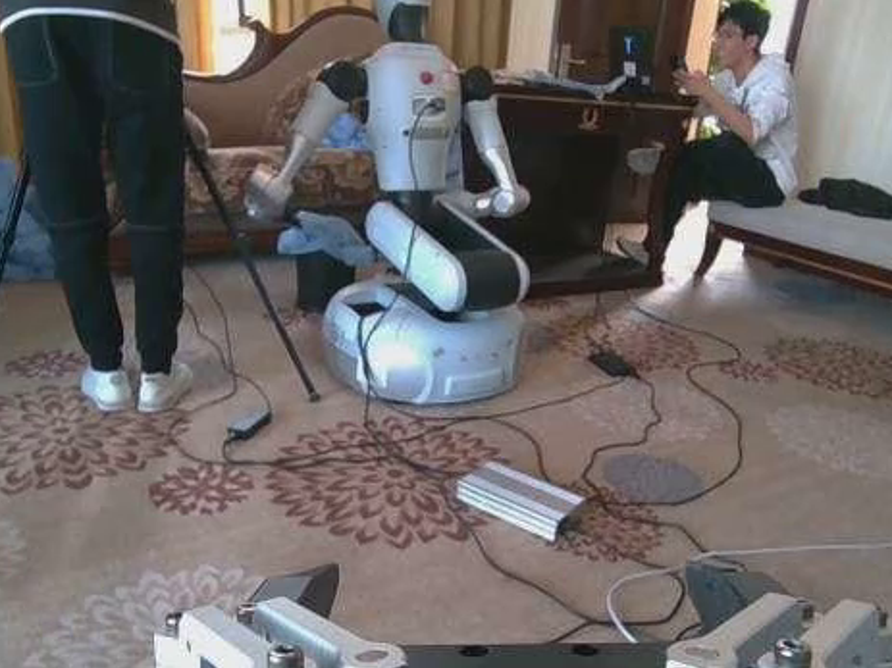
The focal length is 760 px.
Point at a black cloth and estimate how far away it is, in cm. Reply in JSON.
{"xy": [95, 77], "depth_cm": 154.2}
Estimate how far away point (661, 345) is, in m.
2.734
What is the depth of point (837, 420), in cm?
225.7
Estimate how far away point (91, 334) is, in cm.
178.8
